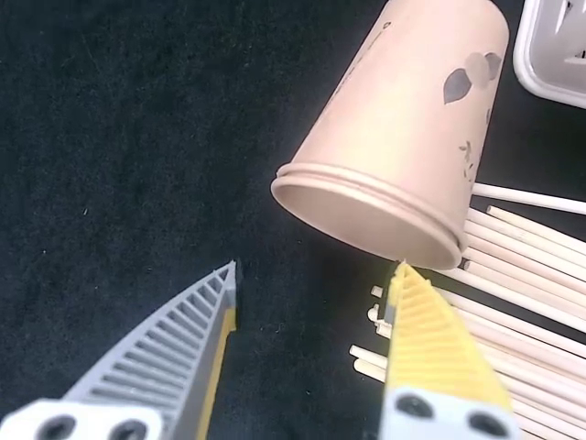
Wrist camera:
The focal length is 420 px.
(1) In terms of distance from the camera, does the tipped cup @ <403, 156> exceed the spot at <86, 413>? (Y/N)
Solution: Y.
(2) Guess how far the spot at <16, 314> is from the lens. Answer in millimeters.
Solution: 191 millimeters.
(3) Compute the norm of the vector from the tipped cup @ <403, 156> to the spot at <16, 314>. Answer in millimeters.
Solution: 182 millimeters.
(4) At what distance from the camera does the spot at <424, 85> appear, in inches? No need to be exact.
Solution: 5 inches.
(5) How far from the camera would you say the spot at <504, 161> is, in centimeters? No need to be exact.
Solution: 20 centimeters.
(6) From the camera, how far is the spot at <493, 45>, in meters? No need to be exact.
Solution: 0.15 meters.
